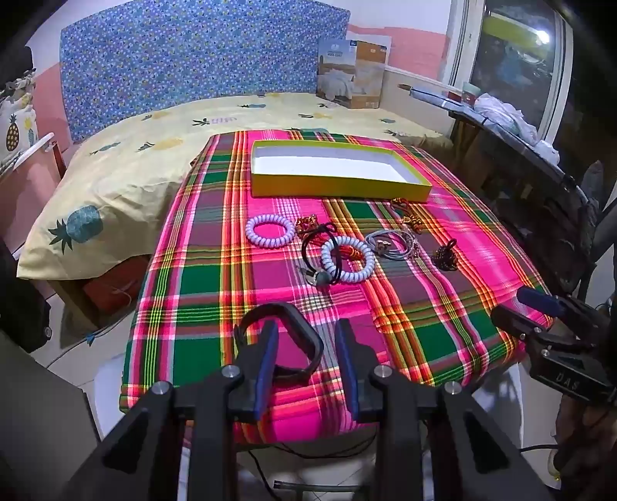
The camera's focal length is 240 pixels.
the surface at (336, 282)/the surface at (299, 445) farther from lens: the surface at (299, 445)
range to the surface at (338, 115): 108.1 cm
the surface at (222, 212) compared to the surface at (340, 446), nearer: the surface at (222, 212)
